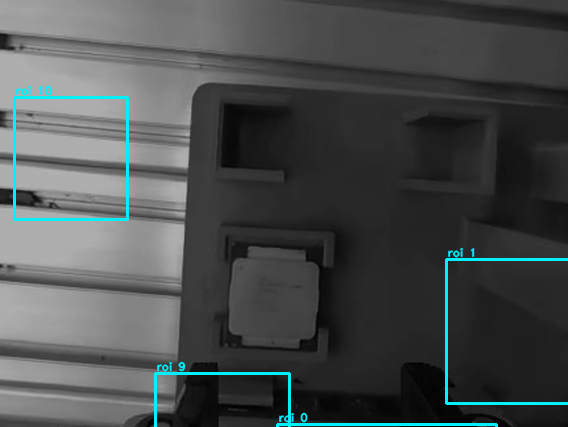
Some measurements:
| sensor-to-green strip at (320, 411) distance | 261 millimeters |
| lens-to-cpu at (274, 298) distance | 256 millimeters |
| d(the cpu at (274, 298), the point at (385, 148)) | 93 millimeters |
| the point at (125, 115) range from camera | 266 millimeters |
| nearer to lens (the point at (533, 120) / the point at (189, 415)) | the point at (189, 415) |
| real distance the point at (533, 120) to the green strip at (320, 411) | 182 millimeters |
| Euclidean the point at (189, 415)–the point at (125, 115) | 186 millimeters |
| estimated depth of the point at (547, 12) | 268 millimeters |
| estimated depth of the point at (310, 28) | 265 millimeters |
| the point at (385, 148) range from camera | 265 millimeters |
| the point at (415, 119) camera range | 247 millimeters |
